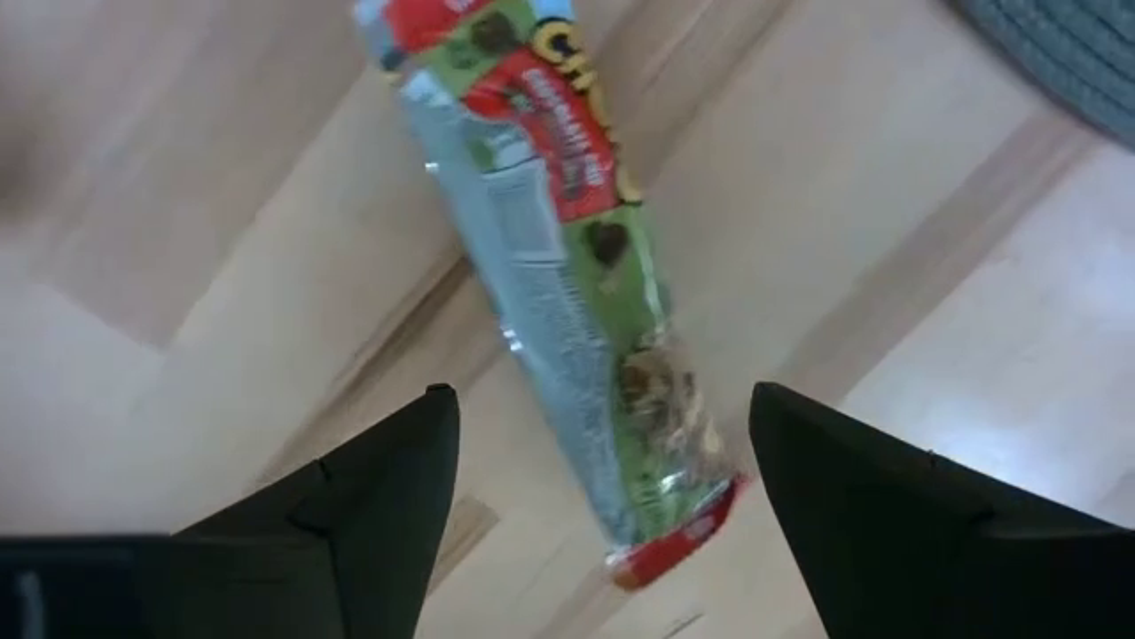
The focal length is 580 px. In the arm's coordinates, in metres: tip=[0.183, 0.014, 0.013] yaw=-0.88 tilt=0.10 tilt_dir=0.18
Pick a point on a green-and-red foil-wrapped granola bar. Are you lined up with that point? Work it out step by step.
Green-and-red foil-wrapped granola bar: pixel (566, 283)
Going straight down, the gripper lands at: (615, 404)
Offset right in the image ≈ -0.010 m
Offset up in the image ≈ 0.025 m
Image right, in the arm's axes = (cos(yaw), sin(yaw)) = (cos(-0.88), sin(-0.88)) = (0.637, -0.771)
Image up, in the arm's axes = (-sin(yaw), cos(yaw)) = (0.771, 0.637)
Move = offset right · image right + offset up · image up = -0.010 · (0.637, -0.771) + 0.025 · (0.771, 0.637) = (0.013, 0.024) m
Goal = tip + move = (0.183, 0.014) + (0.013, 0.024) = (0.196, 0.038) m
Distance to move = √(0.013² + 0.024²) = 0.027 m
Lined up (within 0.02 m)? 0.027 ≥ 0.02, so no
